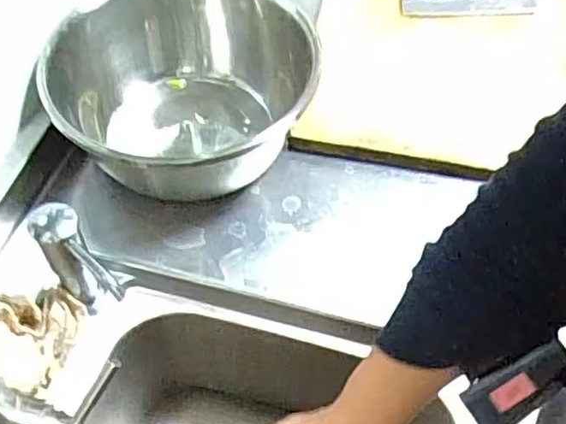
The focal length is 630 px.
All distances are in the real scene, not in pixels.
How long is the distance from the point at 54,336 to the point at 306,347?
21.8 centimetres

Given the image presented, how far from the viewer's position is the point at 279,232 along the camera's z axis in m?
0.605

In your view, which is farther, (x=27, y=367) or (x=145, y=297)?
(x=145, y=297)

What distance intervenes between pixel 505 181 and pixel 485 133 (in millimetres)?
608

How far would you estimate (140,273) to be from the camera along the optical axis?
22.84 inches

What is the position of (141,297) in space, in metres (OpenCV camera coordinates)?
(-0.131, 0.080, 0.581)

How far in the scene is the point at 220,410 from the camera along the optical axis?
0.680m

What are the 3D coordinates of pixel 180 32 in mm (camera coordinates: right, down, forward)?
(-111, -192, 688)

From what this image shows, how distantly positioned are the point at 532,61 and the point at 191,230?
1.785 feet

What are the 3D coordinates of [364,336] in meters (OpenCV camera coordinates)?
(0.071, 0.109, 0.551)

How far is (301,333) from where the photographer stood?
562 millimetres

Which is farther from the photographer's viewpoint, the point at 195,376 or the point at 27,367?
the point at 195,376

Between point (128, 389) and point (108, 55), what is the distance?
1.142 feet

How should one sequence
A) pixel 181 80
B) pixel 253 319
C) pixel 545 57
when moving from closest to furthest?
1. pixel 253 319
2. pixel 181 80
3. pixel 545 57

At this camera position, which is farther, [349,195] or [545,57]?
[545,57]

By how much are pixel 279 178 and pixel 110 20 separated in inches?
9.31

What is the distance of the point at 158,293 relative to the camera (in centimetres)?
57.9

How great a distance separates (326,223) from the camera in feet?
2.009

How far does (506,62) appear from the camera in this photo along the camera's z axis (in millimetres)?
869

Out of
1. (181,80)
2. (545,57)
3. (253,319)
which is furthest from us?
(545,57)

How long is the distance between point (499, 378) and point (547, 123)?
150 mm

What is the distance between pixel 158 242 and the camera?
590 millimetres

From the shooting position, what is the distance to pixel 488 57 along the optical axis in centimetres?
86.1
